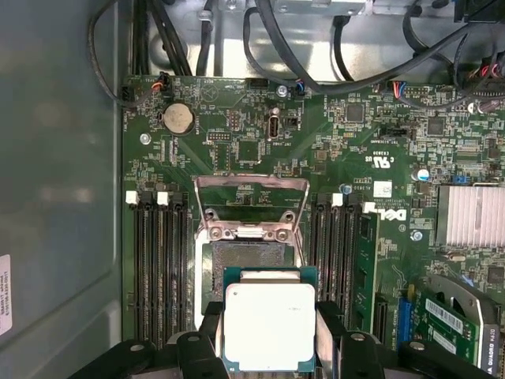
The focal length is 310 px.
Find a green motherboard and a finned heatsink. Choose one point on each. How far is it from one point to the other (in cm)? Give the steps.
Green motherboard: pixel (374, 155), depth ≈ 22.4 cm
Finned heatsink: pixel (470, 211), depth ≈ 21.5 cm
Offset in the image plane ≈ 7.5 cm
Depth offset = 22.4 − 21.5 = 0.9 cm
Distance = √(offset in the image plane² + depth offset²) = √(7.5² + 0.9²) = 7.6 cm
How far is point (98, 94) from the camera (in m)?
0.190
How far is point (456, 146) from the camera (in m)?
0.224
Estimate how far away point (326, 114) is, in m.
0.222
